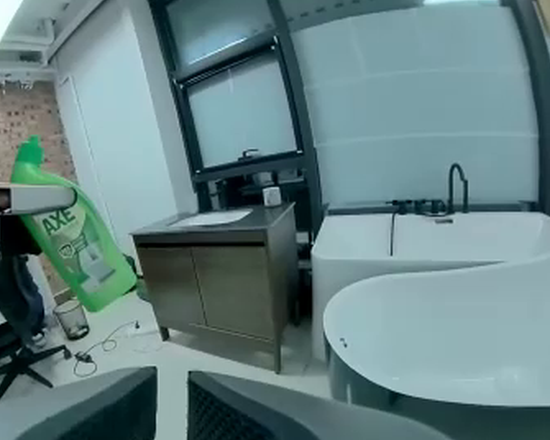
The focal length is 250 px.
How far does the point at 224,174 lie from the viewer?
6.190 feet

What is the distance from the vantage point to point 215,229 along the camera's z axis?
100.9cm

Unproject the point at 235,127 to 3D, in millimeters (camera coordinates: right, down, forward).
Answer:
(-261, -693, 1825)

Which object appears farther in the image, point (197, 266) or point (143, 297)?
point (143, 297)

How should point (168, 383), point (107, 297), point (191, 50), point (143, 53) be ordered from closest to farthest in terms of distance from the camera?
point (107, 297)
point (168, 383)
point (143, 53)
point (191, 50)

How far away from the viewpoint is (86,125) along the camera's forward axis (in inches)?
72.34

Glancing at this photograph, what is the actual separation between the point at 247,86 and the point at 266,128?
1.115ft

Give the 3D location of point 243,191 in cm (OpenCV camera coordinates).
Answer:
(-23.4, -22.6, 195.8)

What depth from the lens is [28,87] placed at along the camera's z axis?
154.3 cm

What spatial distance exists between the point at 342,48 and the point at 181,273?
65.73 inches

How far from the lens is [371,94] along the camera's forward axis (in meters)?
1.562

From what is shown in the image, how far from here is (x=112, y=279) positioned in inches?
9.36

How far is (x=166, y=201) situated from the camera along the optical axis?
1.762 meters

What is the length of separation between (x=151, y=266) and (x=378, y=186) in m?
1.487

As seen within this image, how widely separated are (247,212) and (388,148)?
102.6cm

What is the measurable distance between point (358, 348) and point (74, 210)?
900mm

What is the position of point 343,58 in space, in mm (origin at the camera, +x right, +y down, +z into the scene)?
(491, -1006, 1540)

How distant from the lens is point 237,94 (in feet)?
5.740

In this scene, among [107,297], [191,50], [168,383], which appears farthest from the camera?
[191,50]

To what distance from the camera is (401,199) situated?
1678mm

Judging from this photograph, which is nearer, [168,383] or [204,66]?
[168,383]

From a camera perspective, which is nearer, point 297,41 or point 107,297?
point 107,297

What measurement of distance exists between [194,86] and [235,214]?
49.34 inches
